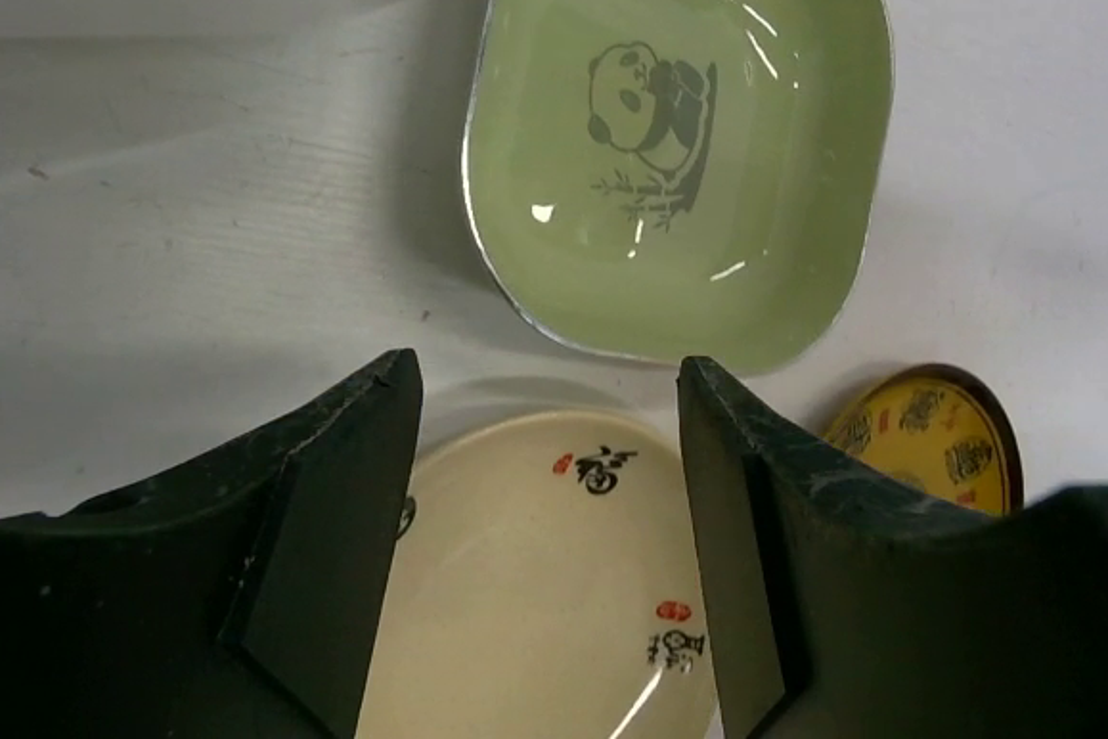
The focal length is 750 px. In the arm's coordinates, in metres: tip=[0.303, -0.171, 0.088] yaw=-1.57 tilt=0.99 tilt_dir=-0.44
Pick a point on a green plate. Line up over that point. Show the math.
Green plate: at (674, 127)
Going straight down, the gripper lands at: (419, 340)
Error right in the picture ~ 0.084 m
Error up in the picture ~ 0.066 m
Picture right, in the arm's axes = (cos(yaw), sin(yaw)) = (cos(-1.57), sin(-1.57)) = (0.001, -1.000)
Picture up, in the arm's axes = (-sin(yaw), cos(yaw)) = (1.000, 0.001)
Move = error right * picture right + error up * picture up = 0.084 * (0.001, -1.000) + 0.066 * (1.000, 0.001) = (0.066, -0.084) m
Target = tip + move = (0.303, -0.171) + (0.066, -0.084) = (0.369, -0.255) m
Distance to move = sqrt(0.066**2 + (-0.084)**2) = 0.107 m
Lined up already (within 0.02 m)? 0.107 >= 0.02, so no
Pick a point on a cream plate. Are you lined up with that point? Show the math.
Cream plate: at (550, 584)
Going straight down, the gripper lands at: (419, 340)
Error right in the picture ~ 0.041 m
Error up in the picture ~ -0.078 m
Picture right, in the arm's axes = (cos(yaw), sin(yaw)) = (cos(-1.57), sin(-1.57)) = (0.001, -1.000)
Picture up, in the arm's axes = (-sin(yaw), cos(yaw)) = (1.000, 0.001)
Move = error right * picture right + error up * picture up = 0.041 * (0.001, -1.000) + (-0.078) * (1.000, 0.001) = (-0.078, -0.041) m
Target = tip + move = (0.303, -0.171) + (-0.078, -0.041) = (0.225, -0.212) m
Distance to move = sqrt((-0.078)**2 + (-0.041)**2) = 0.088 m
Lined up (within 0.02 m)? 0.088 >= 0.02, so no
